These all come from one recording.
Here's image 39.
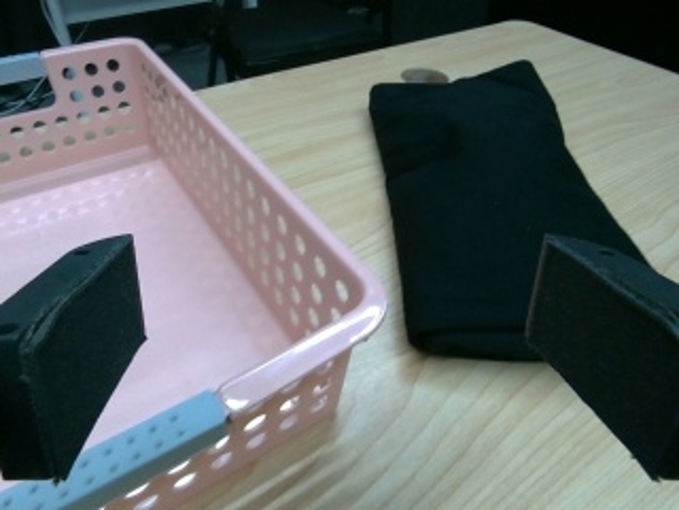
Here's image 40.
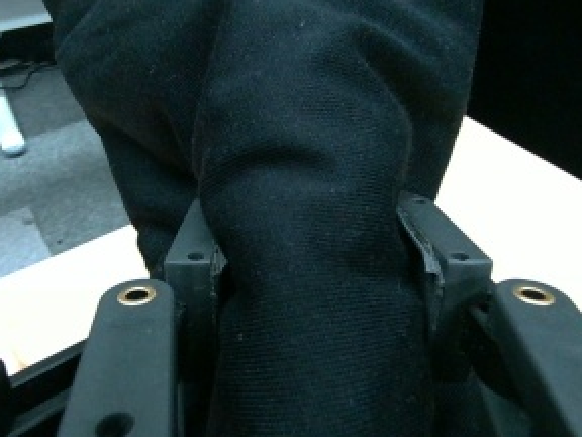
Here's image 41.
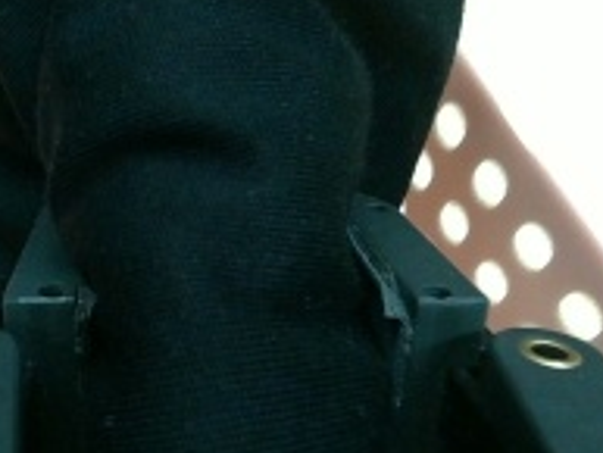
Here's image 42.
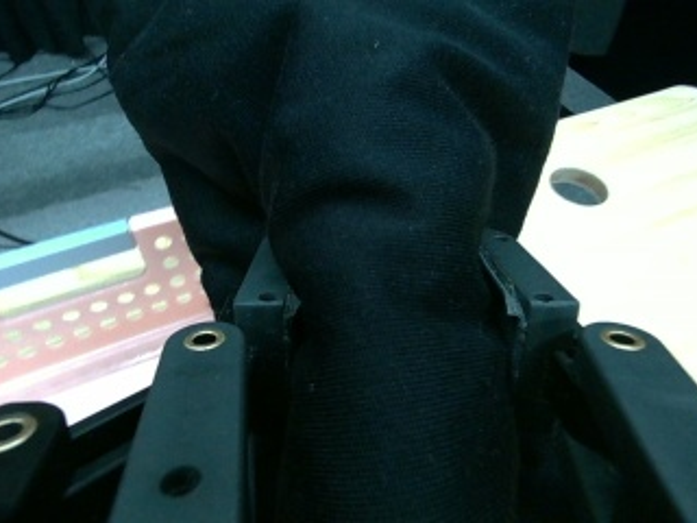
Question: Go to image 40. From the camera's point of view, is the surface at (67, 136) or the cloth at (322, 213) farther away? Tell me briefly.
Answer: the surface at (67, 136)

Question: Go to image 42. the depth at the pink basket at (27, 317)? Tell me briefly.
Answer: 252 millimetres.

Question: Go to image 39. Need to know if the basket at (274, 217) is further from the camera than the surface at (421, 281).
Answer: nope

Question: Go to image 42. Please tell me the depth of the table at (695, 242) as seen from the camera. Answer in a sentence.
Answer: The camera is 367 millimetres from the table at (695, 242).

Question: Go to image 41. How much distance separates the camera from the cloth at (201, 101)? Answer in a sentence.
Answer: It's roughly 79 millimetres from the lens.

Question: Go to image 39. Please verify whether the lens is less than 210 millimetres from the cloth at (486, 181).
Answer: nope

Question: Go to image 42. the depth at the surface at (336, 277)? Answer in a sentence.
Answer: That's 80 millimetres.

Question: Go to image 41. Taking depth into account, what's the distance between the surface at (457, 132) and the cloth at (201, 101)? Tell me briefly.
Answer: 84 millimetres or so.

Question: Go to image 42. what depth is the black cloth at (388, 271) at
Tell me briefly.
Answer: Close to 79 millimetres.

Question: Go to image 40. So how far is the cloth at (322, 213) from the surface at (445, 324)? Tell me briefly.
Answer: Roughly 31 millimetres.

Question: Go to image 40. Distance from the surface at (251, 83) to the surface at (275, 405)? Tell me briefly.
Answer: Best guess: 59 millimetres.

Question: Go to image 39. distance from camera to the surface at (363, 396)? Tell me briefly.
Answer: 222 millimetres or so.

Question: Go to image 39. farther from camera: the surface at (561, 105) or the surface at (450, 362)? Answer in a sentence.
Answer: It's the surface at (561, 105).

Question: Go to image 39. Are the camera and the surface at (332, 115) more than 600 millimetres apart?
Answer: nope

